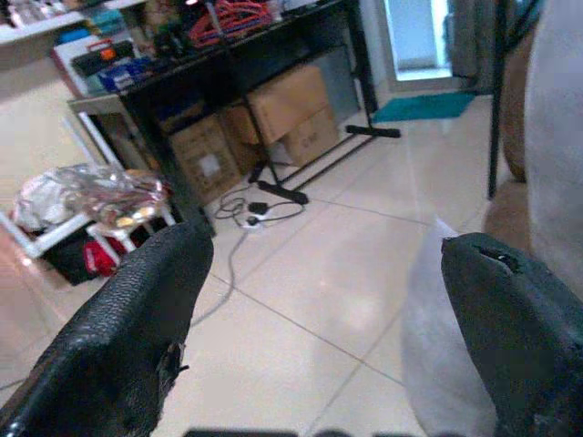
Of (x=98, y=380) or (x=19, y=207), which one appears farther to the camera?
(x=19, y=207)

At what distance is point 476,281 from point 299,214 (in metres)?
1.44

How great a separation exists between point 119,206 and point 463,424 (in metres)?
1.24

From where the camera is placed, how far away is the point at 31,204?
4.912 ft

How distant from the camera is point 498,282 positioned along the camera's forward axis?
0.247ft

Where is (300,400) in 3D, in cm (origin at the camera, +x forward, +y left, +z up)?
(87.5, -0.7, -43.1)

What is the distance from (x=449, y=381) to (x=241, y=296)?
764mm

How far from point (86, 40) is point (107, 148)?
1.593 feet

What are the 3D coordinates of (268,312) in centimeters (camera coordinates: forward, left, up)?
(112.2, 8.8, -28.5)

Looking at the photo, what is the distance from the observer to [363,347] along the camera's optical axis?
935mm

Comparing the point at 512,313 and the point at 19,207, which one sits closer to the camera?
the point at 512,313

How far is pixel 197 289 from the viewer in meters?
0.09

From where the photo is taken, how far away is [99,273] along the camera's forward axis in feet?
5.12

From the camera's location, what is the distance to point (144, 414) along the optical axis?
6.7cm

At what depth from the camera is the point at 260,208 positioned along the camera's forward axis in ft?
5.03

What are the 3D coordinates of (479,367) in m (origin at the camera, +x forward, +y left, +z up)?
(0.085, -0.042, -0.034)

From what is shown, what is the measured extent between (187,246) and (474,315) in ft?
0.22

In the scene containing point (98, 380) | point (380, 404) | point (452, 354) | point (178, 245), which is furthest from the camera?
point (380, 404)

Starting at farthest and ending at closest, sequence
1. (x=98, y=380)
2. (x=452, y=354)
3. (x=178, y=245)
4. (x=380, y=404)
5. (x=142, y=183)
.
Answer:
(x=142, y=183), (x=380, y=404), (x=452, y=354), (x=178, y=245), (x=98, y=380)

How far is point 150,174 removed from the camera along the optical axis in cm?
142.6

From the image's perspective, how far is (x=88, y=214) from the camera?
4.478ft

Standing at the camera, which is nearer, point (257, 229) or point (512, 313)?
point (512, 313)

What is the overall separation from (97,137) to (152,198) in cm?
40.2
